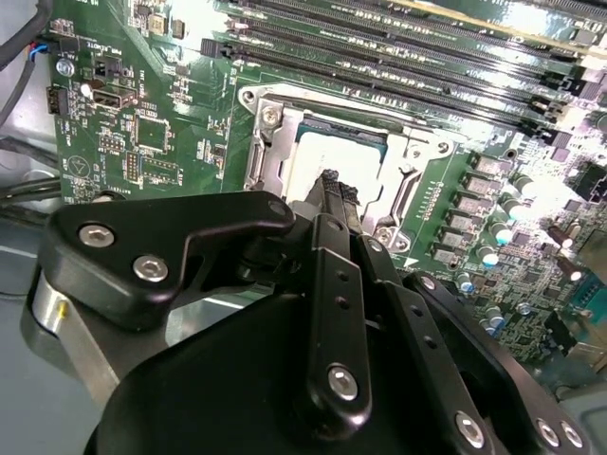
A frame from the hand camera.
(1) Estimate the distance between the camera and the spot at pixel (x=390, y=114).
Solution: About 17 cm
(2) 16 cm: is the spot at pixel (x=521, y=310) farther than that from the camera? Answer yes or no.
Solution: Yes
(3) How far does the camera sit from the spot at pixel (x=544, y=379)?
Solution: About 23 cm
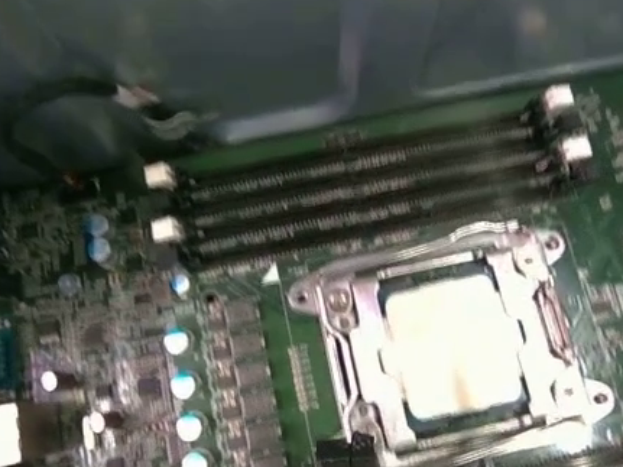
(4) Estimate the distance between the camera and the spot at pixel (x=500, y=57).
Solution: About 20 cm
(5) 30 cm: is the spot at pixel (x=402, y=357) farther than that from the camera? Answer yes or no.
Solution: No
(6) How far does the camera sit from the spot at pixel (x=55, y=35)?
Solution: About 15 cm
